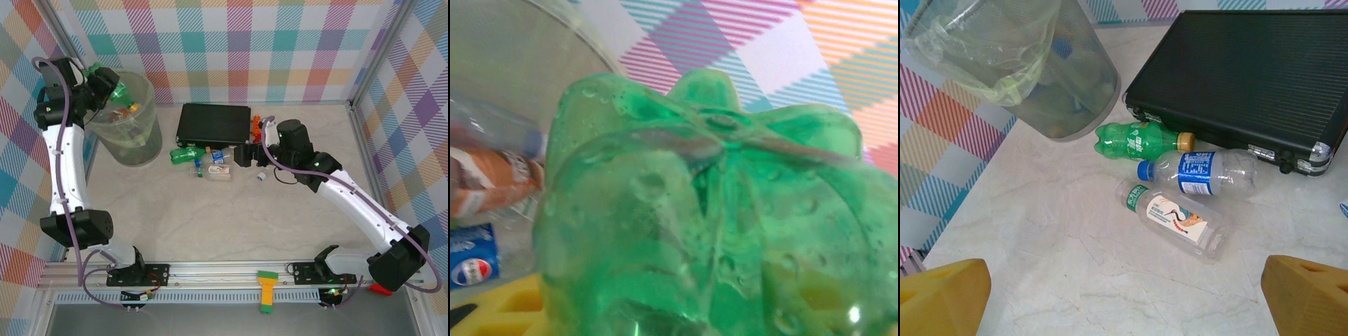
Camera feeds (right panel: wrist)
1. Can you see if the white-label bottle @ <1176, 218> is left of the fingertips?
No.
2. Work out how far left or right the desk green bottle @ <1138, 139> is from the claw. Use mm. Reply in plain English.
Relative to the jaws, the side-to-side position of the desk green bottle @ <1138, 139> is 23 millimeters right.
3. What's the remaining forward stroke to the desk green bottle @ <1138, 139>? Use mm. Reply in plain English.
Projected onto the approach axis, the distance from the fingertips to the desk green bottle @ <1138, 139> comes to 314 millimeters.
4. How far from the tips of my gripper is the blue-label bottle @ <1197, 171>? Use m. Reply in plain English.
The distance from the fingertips to the blue-label bottle @ <1197, 171> is 0.266 meters.
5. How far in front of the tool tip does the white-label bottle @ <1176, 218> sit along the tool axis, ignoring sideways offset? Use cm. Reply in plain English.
Projected onto the approach axis, the distance from the fingertips to the white-label bottle @ <1176, 218> comes to 19.4 centimeters.
